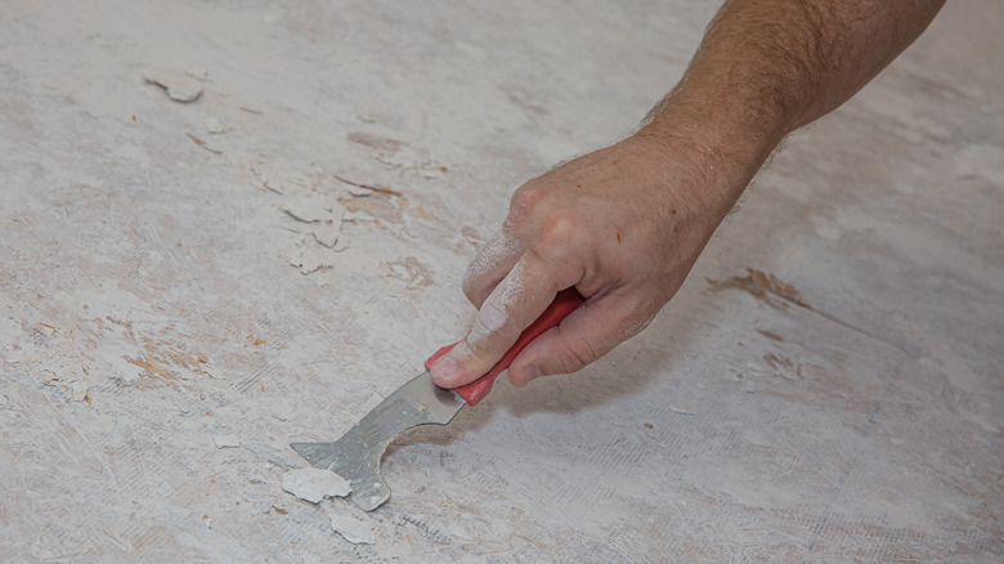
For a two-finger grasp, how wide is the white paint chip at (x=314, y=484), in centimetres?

Around 1.6cm

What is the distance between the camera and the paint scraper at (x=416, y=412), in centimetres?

Around 58.5cm

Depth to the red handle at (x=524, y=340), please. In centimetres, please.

Around 59.0cm

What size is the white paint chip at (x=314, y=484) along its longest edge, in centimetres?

Around 3.1cm

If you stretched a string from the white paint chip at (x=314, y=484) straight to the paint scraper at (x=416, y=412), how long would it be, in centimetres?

Around 5.5cm

